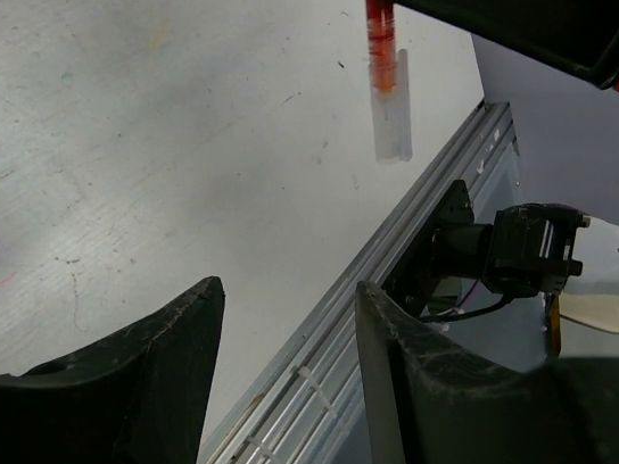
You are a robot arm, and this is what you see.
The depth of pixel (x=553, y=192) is 28.2 inches.
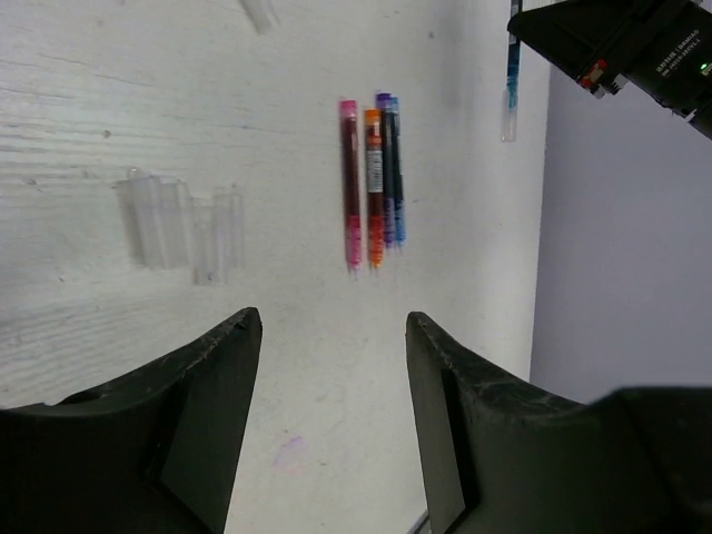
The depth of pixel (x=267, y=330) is 10.3 inches.
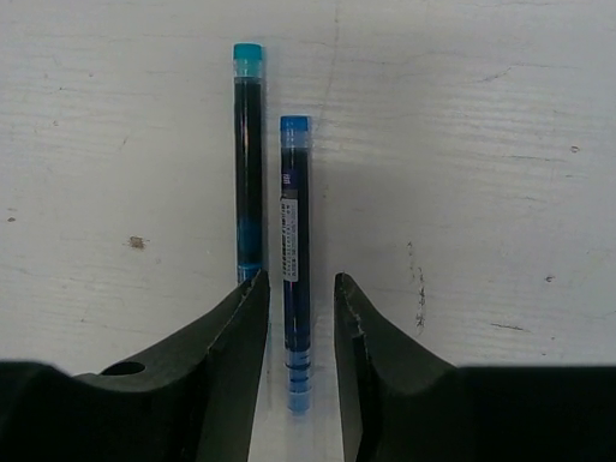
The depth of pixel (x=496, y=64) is 5.9 inches.
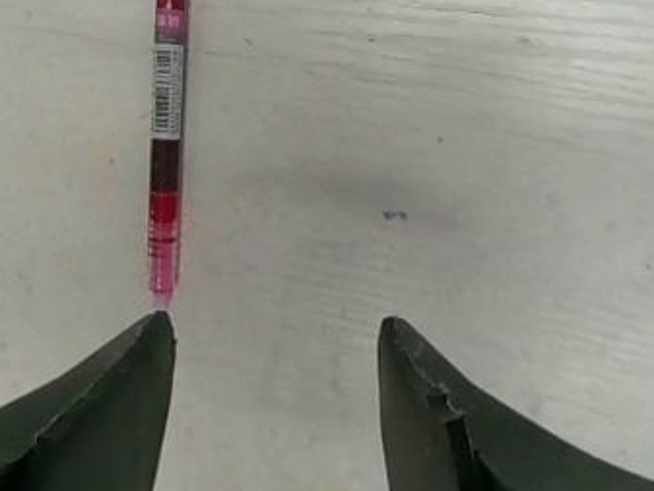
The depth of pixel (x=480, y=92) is 9.1 inches.
